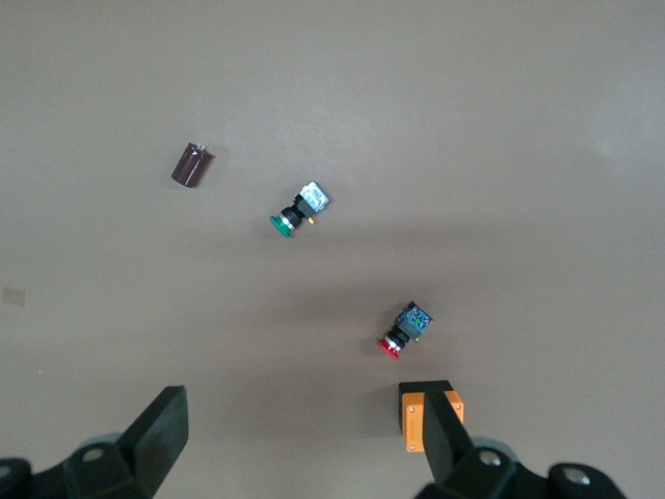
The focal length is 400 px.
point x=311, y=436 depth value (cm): 61.1
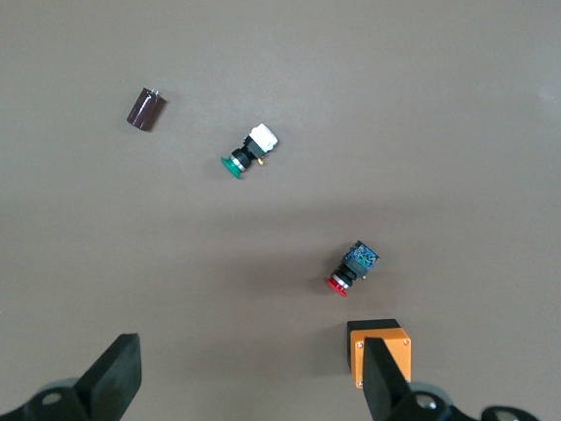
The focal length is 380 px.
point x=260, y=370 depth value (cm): 59.2
